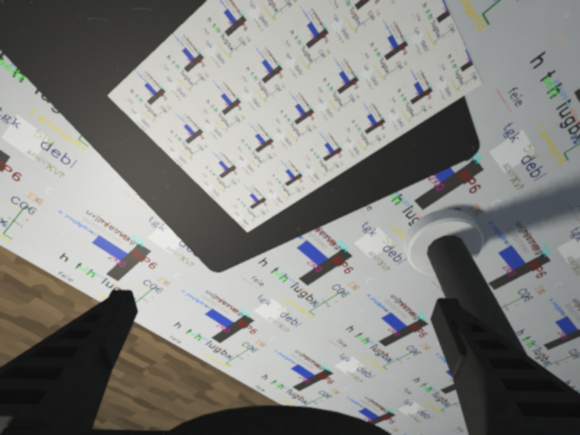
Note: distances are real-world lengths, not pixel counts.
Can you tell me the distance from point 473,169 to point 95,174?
1.371 ft

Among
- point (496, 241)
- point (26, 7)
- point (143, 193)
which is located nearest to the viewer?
point (26, 7)

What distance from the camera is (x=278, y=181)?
432 millimetres

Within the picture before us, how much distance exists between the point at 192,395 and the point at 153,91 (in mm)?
1713

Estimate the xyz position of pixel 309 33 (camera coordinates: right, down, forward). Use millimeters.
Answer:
(17, -165, 344)

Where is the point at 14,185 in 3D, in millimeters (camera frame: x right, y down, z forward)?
(-313, -36, 436)

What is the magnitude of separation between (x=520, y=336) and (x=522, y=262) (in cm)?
15.8

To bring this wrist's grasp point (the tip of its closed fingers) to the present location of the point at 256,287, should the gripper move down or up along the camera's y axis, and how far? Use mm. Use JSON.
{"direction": "down", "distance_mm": 64}

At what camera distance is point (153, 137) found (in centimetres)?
40.2

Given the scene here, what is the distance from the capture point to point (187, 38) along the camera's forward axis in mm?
347

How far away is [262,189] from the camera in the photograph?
1.437 feet

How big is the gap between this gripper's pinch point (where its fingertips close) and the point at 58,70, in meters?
0.35

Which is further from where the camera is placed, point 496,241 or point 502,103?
point 496,241

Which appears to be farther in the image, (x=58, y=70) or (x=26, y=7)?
(x=58, y=70)

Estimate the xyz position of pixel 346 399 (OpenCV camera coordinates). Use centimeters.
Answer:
(10.1, 32.5, 68.8)

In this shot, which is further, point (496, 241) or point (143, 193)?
point (496, 241)

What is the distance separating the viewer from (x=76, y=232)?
474 millimetres

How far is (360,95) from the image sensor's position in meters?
0.38

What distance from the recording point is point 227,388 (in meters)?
1.74

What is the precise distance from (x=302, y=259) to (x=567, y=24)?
35.9cm

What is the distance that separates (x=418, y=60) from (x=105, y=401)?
201.1 cm

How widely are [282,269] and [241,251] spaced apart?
0.06 meters

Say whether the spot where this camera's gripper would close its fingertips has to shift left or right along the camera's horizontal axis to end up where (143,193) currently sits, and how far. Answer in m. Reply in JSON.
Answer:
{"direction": "left", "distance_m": 0.166}

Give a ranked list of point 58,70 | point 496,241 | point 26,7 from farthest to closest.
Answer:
point 496,241, point 58,70, point 26,7

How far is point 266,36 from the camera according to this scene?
34.6cm

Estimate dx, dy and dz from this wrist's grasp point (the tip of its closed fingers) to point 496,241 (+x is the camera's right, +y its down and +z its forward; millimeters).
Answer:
(260, -2, 338)

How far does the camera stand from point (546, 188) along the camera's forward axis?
0.44 meters
